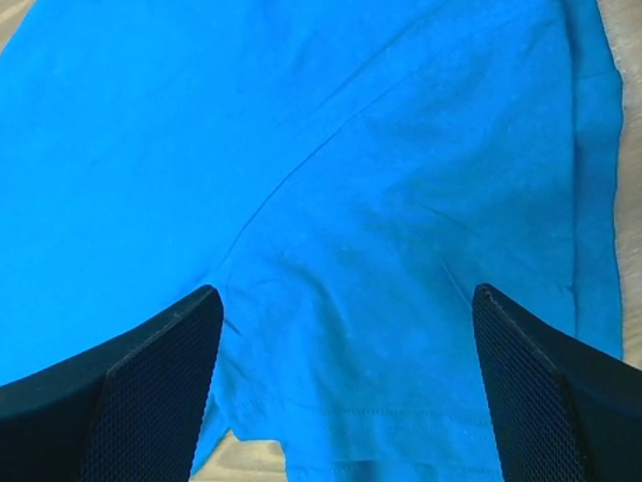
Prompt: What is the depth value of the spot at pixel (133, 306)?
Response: roughly 30.3 cm

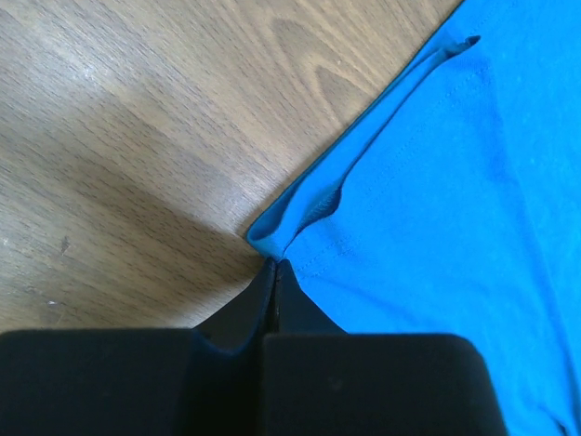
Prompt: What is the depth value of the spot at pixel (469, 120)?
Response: roughly 18.4 cm

